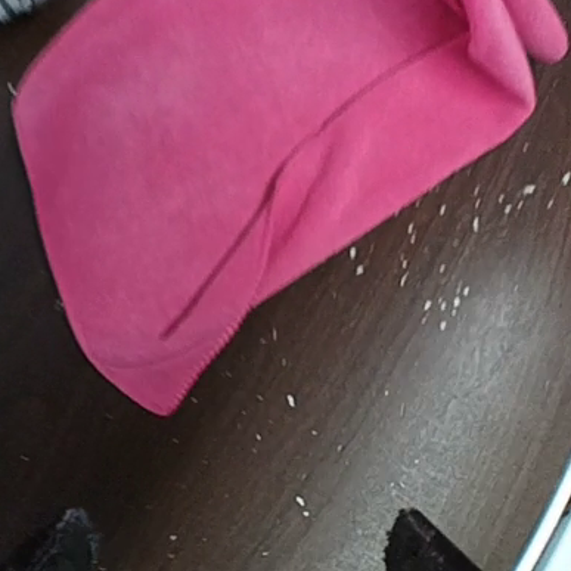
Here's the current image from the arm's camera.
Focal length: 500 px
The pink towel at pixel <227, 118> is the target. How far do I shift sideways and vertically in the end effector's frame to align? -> Left 0.2 in, up 2.3 in.
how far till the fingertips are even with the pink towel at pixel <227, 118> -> 9.1 in.
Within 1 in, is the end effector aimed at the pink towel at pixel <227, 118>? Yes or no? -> No.
